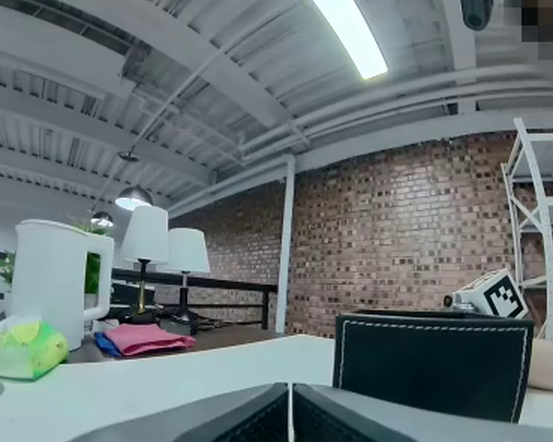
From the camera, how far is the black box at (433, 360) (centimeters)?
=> 11.8 centimeters
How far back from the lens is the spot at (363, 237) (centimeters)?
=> 201.4 centimeters
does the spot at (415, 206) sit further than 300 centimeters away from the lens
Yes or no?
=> No
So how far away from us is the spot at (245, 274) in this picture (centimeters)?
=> 299.1 centimeters
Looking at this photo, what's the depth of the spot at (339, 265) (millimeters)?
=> 2073 millimeters
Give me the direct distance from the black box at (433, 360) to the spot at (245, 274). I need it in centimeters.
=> 299.1 centimeters
